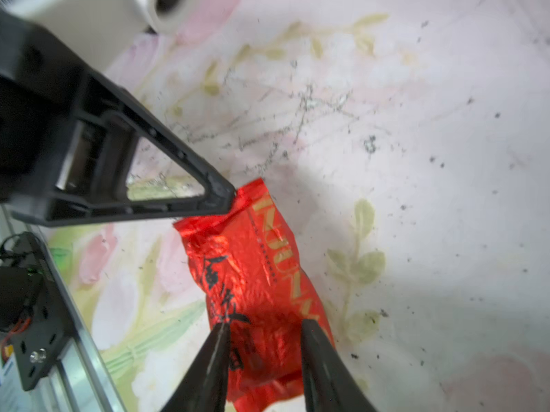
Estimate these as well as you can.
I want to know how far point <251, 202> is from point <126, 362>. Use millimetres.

192

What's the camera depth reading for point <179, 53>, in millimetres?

302

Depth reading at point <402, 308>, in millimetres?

137

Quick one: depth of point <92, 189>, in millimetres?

101

